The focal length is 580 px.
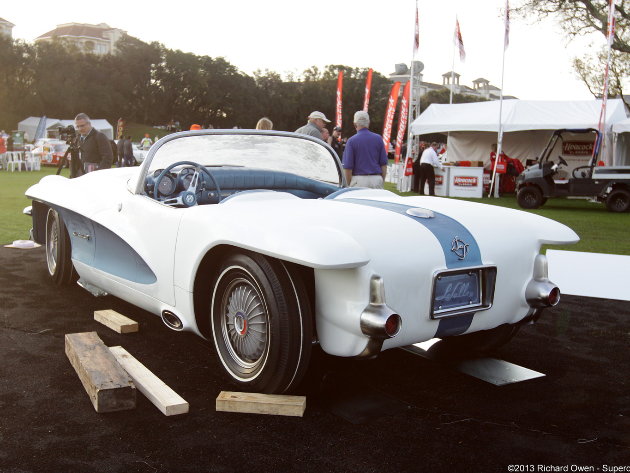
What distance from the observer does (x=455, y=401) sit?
9.92ft

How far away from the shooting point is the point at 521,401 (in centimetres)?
305

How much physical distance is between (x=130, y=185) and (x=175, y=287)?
106 centimetres

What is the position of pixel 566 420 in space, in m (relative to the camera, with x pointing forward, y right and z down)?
(2.82, 1.22, 0.89)

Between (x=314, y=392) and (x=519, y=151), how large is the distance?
2025cm

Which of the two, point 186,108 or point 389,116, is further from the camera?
point 186,108

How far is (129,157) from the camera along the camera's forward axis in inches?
845

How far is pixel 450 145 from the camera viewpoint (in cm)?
2330

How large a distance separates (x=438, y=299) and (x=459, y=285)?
158mm

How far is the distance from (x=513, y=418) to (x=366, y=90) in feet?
67.8

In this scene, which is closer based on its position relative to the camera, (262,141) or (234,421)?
(234,421)

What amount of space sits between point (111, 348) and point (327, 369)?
4.38ft

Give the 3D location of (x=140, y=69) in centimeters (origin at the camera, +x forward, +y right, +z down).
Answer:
(6325, -1927, -1849)

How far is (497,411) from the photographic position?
9.56ft

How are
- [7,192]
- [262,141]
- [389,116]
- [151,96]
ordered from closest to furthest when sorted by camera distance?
1. [262,141]
2. [7,192]
3. [389,116]
4. [151,96]

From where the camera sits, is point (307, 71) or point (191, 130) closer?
point (191, 130)

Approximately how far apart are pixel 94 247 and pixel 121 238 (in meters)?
0.52

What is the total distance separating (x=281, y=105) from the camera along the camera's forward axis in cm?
7107

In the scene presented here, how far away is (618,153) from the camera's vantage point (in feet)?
58.6

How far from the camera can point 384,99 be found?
71385 mm

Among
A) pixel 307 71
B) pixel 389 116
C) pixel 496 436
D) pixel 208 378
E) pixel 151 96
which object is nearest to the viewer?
pixel 496 436

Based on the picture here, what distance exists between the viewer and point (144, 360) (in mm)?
3495

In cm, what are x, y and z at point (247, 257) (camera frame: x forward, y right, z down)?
(285, -34, 10)
